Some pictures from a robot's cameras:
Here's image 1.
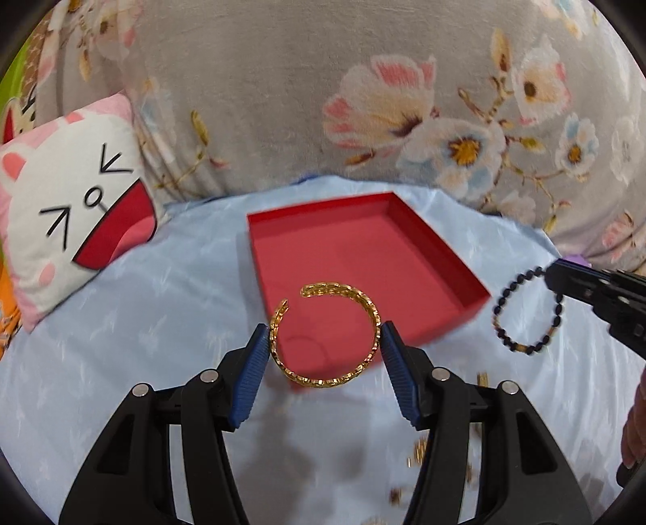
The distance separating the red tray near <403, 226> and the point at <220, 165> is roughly 0.347 metres.
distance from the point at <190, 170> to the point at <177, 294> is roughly 0.270 metres
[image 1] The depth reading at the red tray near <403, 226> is 0.391 metres.
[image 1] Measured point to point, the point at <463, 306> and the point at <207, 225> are 0.410 metres apart.
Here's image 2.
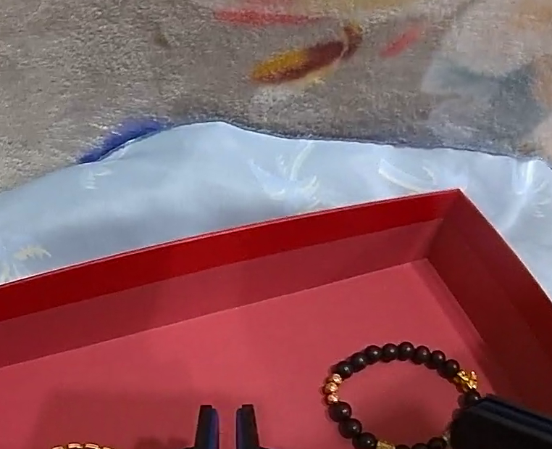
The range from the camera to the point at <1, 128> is 0.215 metres.
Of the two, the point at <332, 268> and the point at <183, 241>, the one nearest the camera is the point at <183, 241>.
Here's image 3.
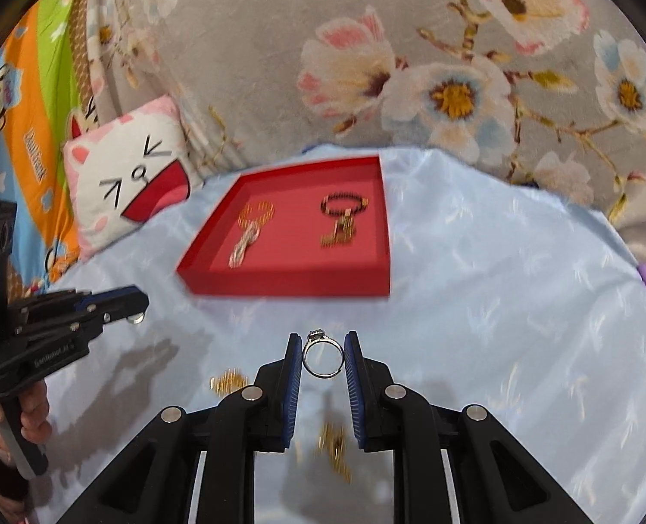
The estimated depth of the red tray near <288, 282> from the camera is 0.264 metres.
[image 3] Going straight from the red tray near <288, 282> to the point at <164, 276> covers 0.227 metres.
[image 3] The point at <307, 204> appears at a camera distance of 0.413 metres.
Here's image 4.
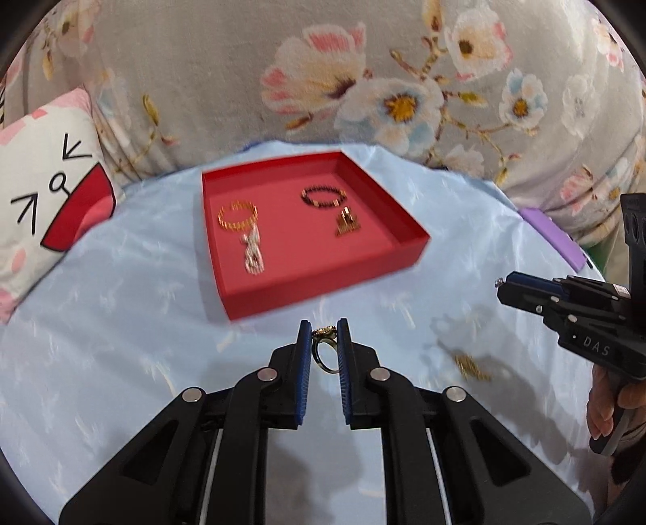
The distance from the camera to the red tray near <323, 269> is 0.228 metres.
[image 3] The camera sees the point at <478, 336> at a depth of 0.211 metres.
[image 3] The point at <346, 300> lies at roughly 0.271 metres from the camera.
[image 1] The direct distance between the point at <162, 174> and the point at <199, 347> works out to 0.395 metres.
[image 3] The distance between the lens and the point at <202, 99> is 0.473 metres.
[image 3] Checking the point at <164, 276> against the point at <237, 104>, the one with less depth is the point at <164, 276>.
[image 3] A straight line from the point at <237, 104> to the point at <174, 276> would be 0.367 metres long.
